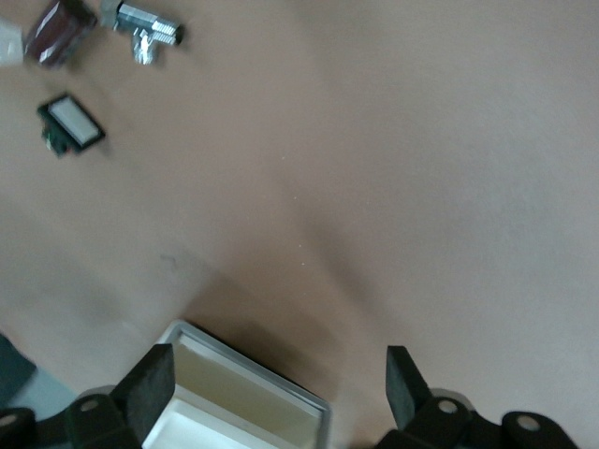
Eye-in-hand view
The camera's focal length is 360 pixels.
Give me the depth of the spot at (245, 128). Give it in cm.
about 32.3 centimeters

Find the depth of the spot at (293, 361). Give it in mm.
about 522 millimeters

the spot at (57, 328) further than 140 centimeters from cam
no

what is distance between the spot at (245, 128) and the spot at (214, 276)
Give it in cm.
about 20.5 centimeters

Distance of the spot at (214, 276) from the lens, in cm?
about 45.1 centimeters

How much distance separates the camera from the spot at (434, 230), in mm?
about 339 millimeters

